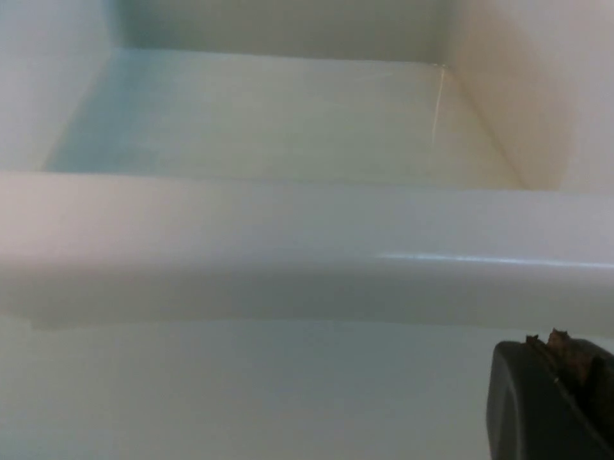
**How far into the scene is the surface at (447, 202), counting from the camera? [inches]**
I'd estimate 5.8 in.

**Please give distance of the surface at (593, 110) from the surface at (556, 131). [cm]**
roughly 3.7 cm

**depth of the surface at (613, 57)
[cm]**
I'd say 31.5 cm.

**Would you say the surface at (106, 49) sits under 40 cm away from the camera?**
no

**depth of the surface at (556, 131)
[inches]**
The surface at (556, 131) sits about 14.4 in away.

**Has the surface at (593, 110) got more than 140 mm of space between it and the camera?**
yes

